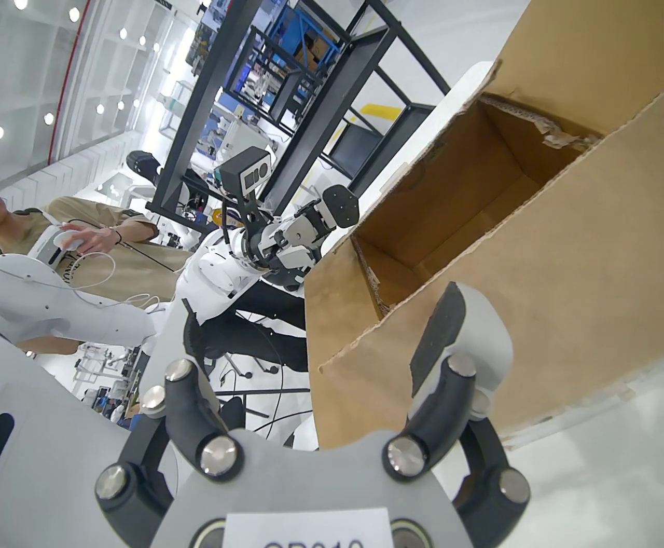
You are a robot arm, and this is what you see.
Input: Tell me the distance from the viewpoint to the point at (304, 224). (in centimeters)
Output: 33.5 cm
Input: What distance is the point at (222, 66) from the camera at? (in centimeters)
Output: 63.0 cm
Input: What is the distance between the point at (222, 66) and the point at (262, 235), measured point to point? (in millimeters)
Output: 618 mm
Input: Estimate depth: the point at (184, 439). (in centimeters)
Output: 6.0 cm
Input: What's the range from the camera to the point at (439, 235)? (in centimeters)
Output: 41.5 cm
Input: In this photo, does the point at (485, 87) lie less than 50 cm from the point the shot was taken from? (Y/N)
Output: Y
